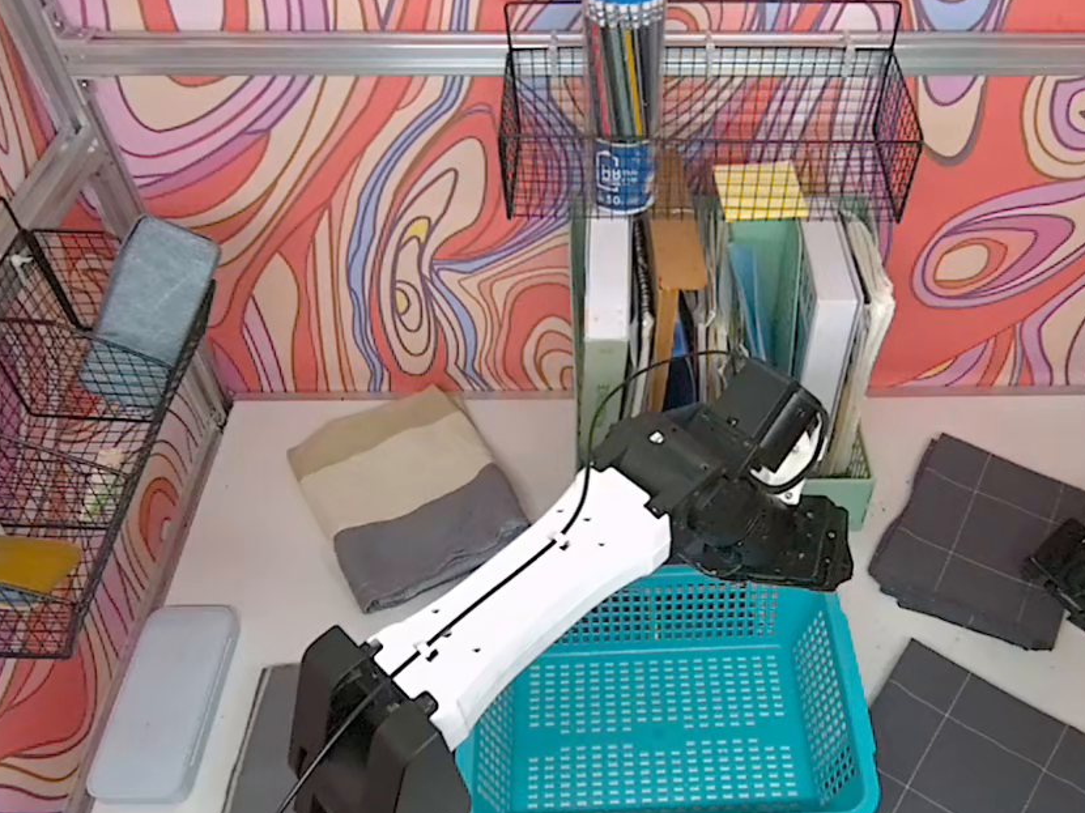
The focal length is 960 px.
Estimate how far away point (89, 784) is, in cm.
88.3
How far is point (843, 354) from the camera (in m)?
0.996
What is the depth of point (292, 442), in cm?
117.3
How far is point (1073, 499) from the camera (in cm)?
111.8
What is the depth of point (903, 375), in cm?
125.5
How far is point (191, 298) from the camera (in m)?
0.836
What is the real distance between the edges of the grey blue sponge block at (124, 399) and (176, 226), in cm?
15.4
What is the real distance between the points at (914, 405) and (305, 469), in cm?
76.4
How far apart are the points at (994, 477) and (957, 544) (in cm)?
12.1
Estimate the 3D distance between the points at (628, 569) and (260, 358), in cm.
83.0
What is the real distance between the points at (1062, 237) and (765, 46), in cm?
44.4
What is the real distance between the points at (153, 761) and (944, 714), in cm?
75.6
